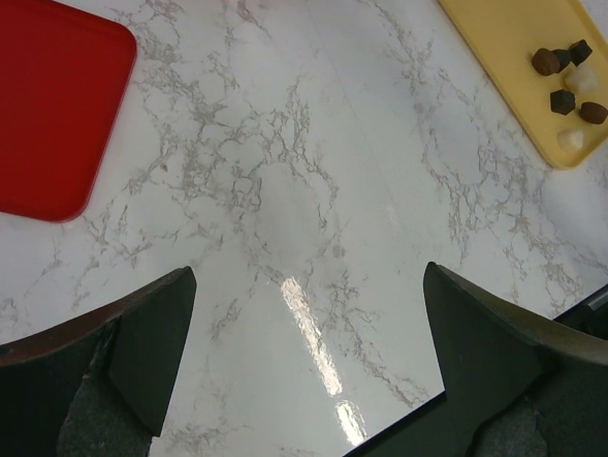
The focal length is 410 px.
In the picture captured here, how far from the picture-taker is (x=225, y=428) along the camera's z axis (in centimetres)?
33.3

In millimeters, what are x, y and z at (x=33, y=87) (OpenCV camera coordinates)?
(-224, -117, 335)

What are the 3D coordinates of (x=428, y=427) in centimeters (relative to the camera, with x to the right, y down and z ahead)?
(11.8, 18.8, 38.0)

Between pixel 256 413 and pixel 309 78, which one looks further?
pixel 309 78

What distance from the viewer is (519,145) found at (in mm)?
489

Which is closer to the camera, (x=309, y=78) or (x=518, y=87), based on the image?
(x=309, y=78)

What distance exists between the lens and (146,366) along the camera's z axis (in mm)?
106

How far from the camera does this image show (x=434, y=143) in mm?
450

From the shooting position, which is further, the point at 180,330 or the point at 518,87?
the point at 518,87

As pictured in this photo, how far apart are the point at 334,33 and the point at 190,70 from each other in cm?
16.5

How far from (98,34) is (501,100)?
1.473 feet

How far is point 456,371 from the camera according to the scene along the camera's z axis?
115mm

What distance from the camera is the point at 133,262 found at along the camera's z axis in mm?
336

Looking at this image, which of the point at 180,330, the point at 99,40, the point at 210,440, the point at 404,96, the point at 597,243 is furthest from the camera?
the point at 597,243

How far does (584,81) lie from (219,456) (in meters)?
0.60

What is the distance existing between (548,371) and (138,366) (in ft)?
0.30

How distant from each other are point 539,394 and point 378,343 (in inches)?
12.80

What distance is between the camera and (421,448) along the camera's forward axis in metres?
0.37

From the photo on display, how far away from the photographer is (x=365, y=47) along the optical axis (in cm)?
44.7

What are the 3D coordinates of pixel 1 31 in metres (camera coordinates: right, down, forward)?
(-0.250, -0.163, 0.335)

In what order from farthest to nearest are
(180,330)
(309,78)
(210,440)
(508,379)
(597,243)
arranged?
1. (597,243)
2. (309,78)
3. (210,440)
4. (180,330)
5. (508,379)

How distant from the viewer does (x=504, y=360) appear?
0.283ft

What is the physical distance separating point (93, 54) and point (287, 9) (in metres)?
0.20
